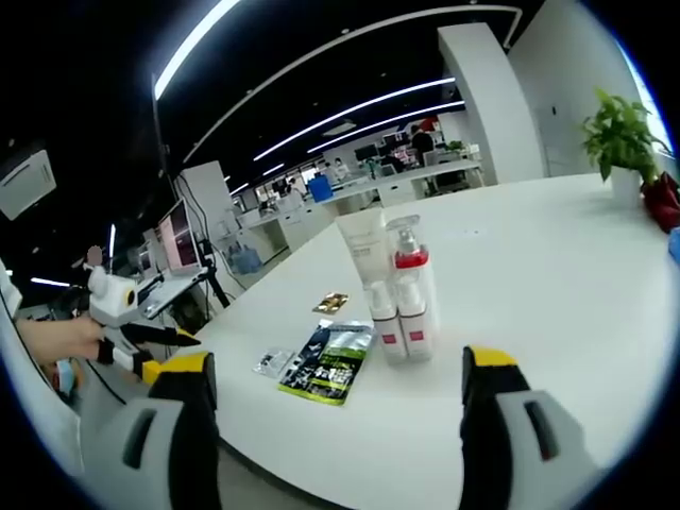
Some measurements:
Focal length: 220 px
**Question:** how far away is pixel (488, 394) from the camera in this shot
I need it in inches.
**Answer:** About 2.1 in

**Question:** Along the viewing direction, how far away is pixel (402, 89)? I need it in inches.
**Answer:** About 133.4 in

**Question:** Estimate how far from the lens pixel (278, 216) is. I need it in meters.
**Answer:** About 3.097 m

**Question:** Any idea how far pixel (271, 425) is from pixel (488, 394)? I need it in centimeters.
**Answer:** About 26.6 cm

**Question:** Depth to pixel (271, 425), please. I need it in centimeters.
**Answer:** About 21.0 cm

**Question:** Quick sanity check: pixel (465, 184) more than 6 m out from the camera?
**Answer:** No

